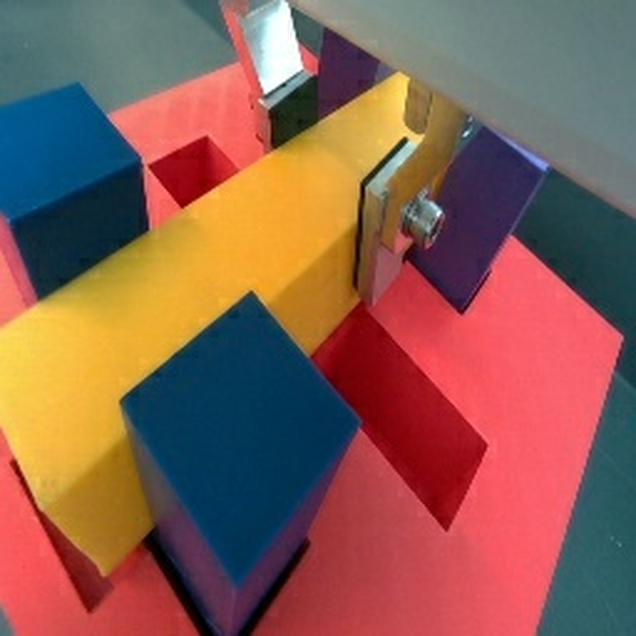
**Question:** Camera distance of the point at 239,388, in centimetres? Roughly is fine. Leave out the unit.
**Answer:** 7

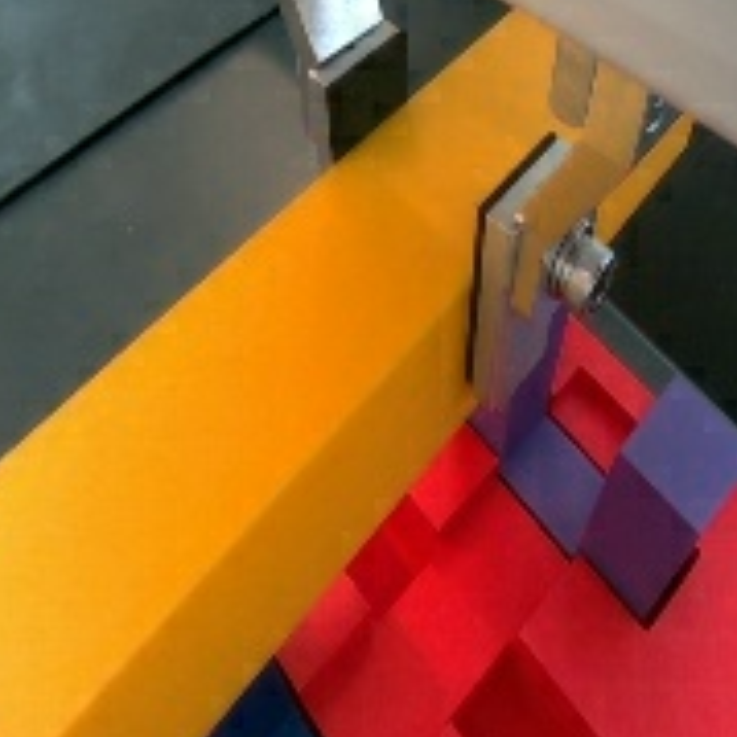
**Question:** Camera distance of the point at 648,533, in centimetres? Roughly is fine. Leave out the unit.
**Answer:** 20

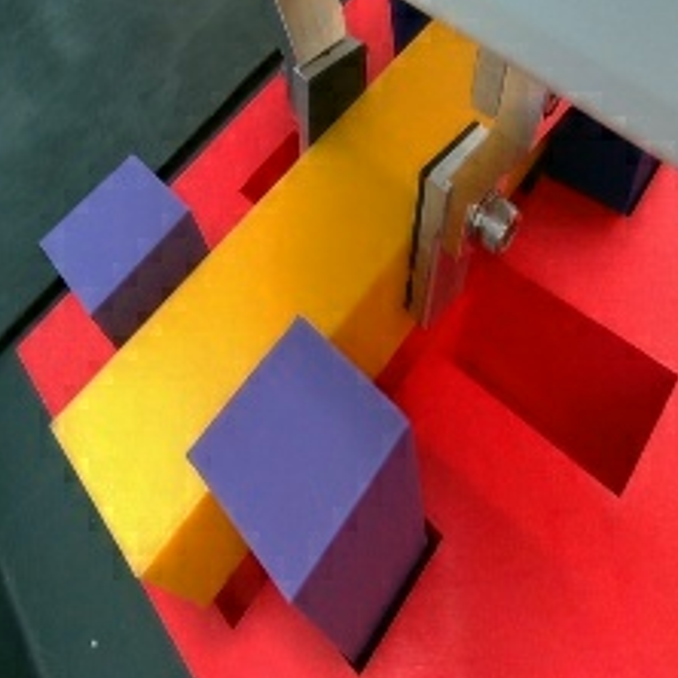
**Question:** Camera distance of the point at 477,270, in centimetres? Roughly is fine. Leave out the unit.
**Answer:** 17

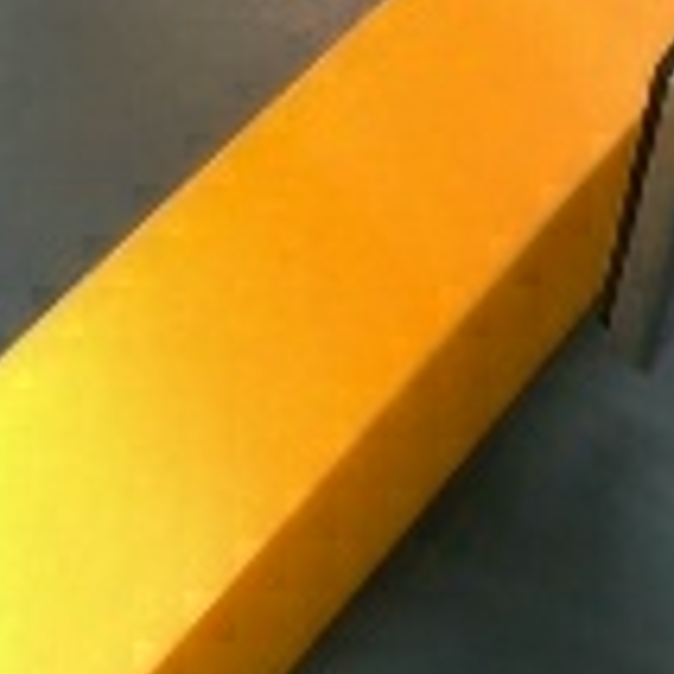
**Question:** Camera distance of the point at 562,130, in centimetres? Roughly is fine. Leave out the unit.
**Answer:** 13

